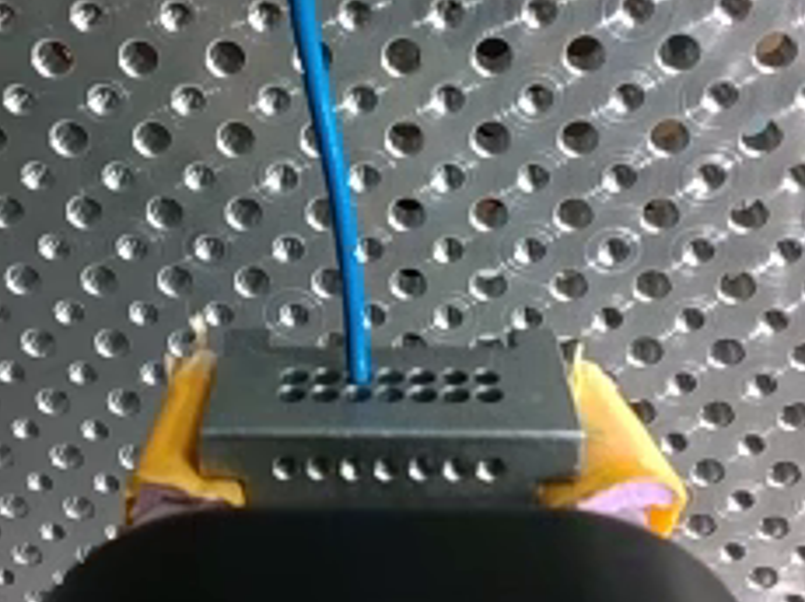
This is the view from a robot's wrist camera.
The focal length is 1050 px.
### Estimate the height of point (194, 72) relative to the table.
About 0.0 cm.

